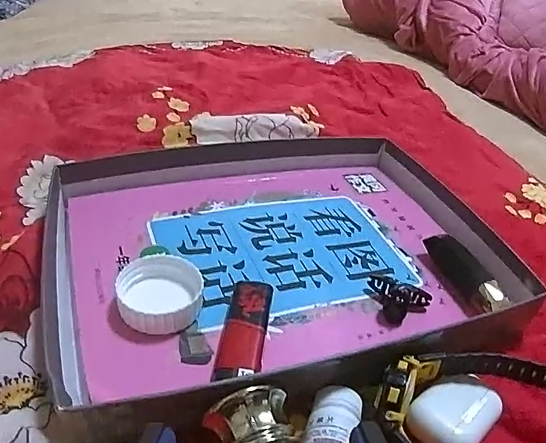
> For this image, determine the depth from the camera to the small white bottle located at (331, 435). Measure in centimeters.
18.5 centimeters from the camera.
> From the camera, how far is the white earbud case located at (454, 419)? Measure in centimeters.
I'd estimate 20.8 centimeters.
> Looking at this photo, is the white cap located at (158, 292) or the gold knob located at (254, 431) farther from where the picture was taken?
The white cap.
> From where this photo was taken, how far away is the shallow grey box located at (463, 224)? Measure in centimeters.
About 34.8 centimeters.
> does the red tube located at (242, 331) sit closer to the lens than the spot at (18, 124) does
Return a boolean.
true
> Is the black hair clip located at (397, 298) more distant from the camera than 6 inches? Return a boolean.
true
